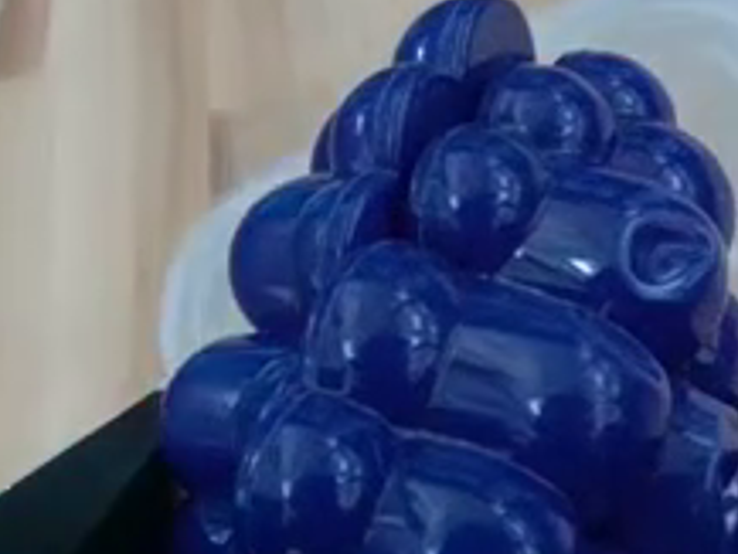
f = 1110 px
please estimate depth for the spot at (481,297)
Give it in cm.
It's about 8 centimeters away.
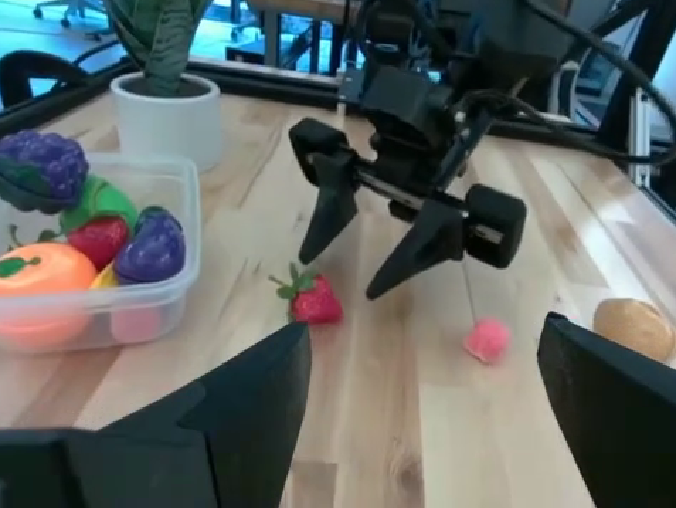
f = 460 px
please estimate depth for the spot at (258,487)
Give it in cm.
It's about 8 centimeters away.
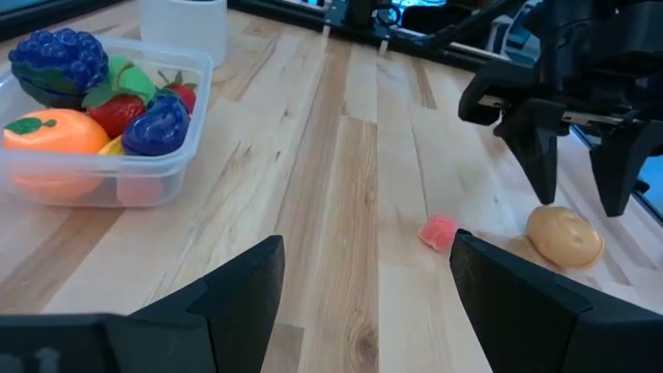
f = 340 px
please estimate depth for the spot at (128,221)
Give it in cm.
It's about 22 centimeters away.
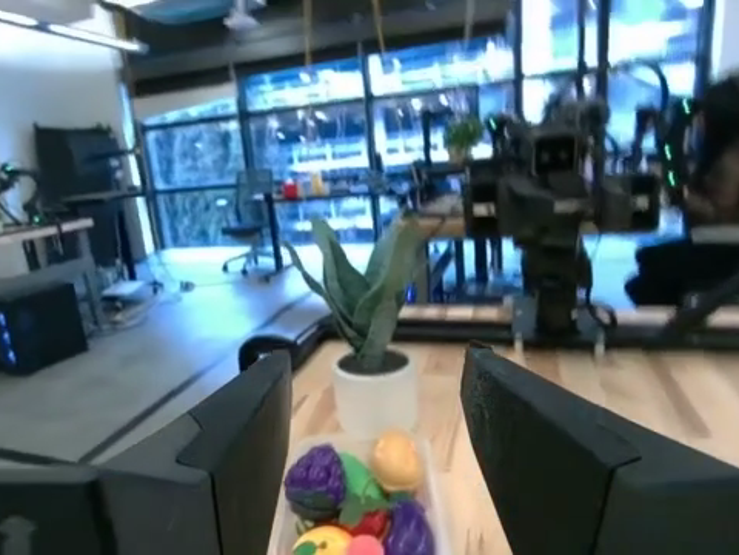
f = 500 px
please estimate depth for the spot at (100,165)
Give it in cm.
It's about 399 centimeters away.
